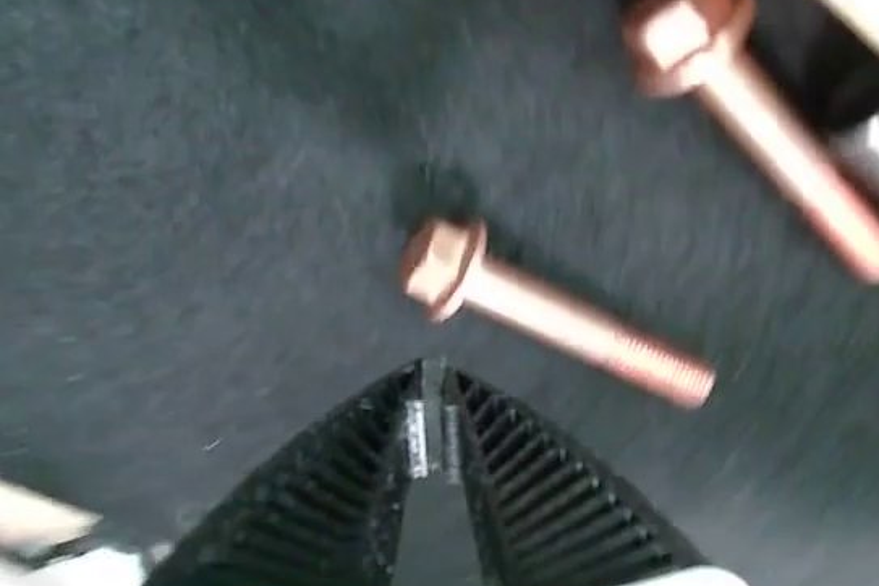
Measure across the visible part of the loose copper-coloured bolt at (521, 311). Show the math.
Real size ~ 6.5 cm
Edge pixels: (411, 241), (646, 391)
Size in pixels = sqrt((646 - 411)**2 + (391 - 241)**2) = 279 px
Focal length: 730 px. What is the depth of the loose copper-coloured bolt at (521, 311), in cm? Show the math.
Depth = focal length * real size / size in pixels = 730 * 6.5 / 279 = 17.0 cm
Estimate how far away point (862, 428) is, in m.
0.17
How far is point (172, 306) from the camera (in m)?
0.18
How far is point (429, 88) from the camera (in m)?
0.14
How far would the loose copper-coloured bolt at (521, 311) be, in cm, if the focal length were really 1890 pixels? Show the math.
Depth = focal length * real size / size in pixels = 1890 * 6.5 / 279 = 44.0 cm
